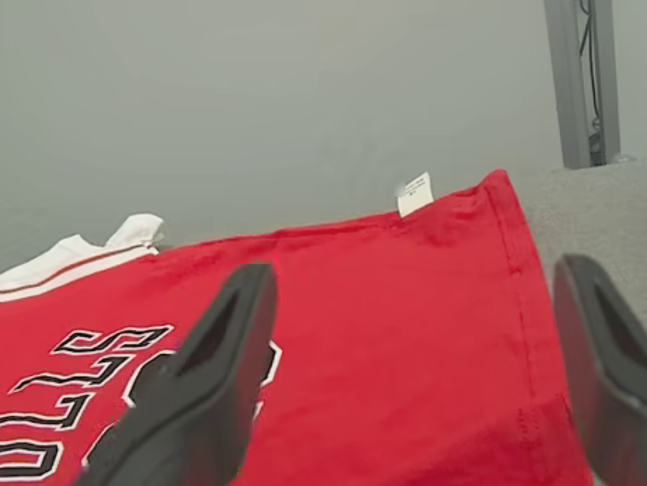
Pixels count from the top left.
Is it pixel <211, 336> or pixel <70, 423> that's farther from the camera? pixel <70, 423>
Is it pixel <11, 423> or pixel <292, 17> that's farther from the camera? pixel <292, 17>
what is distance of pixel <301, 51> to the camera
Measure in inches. 30.5
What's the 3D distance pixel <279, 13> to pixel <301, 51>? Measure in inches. 1.8
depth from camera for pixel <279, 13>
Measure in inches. 29.8
